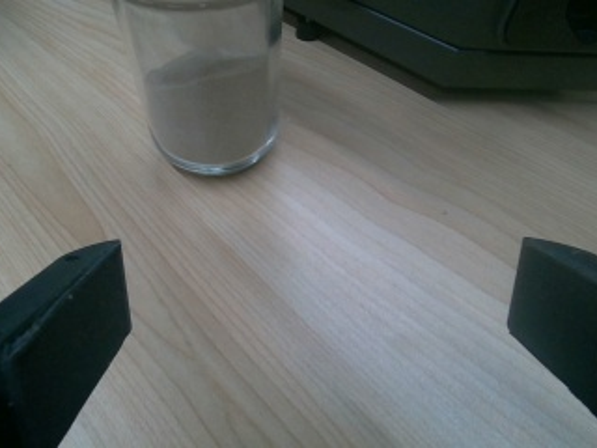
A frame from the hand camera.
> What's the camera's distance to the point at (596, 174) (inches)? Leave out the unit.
9.7
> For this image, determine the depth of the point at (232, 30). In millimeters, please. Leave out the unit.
175
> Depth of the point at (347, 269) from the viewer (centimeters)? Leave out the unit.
19.2
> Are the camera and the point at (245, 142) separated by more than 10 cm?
yes
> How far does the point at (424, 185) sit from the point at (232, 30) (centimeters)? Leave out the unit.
12.8
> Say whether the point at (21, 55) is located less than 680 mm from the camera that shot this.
yes
